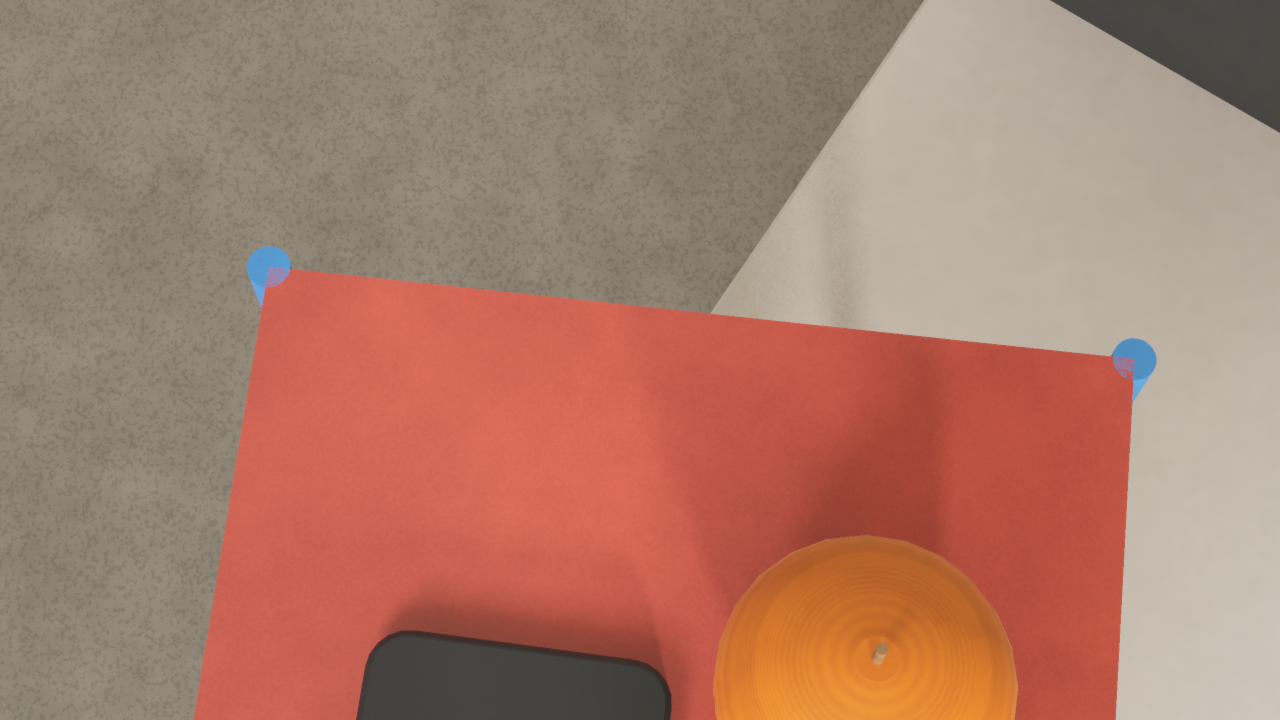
(1) Measure pixel column 19, row 91 to pixel column 1017, row 340, straight line. Report lengths in centimetres. Round it. Answer in JSON.
Solution: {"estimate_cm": 132}
(2) ok so pixel column 476, row 402 and pixel column 1017, row 340, which one is further away from the camera in this shot
Answer in JSON.
Solution: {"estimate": "pixel column 1017, row 340"}
(3) Work out which of pixel column 934, row 480 and pixel column 1018, row 289 is closer to the camera. Answer in JSON.
Solution: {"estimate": "pixel column 934, row 480"}
(4) depth of pixel column 19, row 91
Report lengths in centimetres. Round it. Answer in JSON.
Solution: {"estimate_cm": 234}
(5) Please report the distance between the lens and pixel column 765, row 68. Report lengths in centimetres. Round it. Answer in JSON.
Solution: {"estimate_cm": 235}
